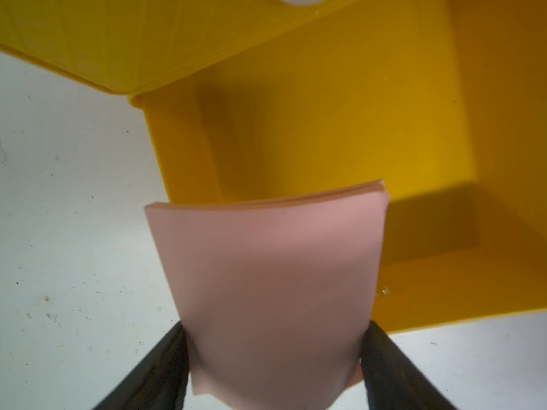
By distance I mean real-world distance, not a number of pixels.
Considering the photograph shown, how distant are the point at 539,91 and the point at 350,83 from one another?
9.5cm

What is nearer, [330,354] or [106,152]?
[330,354]

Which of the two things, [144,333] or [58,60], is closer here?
[58,60]

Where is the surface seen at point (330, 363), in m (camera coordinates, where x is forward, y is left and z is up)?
(0.081, -0.020, -0.052)

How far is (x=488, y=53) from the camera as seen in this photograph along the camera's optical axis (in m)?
0.12

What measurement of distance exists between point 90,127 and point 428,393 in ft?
0.86

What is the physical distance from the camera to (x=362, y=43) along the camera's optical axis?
154 millimetres

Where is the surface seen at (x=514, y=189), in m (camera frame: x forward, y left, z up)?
(0.123, -0.135, 0.008)

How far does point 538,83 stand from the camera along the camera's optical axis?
0.10 metres

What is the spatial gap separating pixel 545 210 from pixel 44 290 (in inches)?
14.83

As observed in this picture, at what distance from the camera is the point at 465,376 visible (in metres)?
0.17

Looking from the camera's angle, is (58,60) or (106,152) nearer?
(58,60)

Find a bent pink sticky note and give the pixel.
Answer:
[266, 270]

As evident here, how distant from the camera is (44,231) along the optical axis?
0.718 ft

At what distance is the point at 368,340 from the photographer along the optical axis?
0.09 metres

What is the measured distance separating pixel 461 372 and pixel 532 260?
100 mm

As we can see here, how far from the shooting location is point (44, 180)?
0.21m

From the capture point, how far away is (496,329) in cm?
16.0
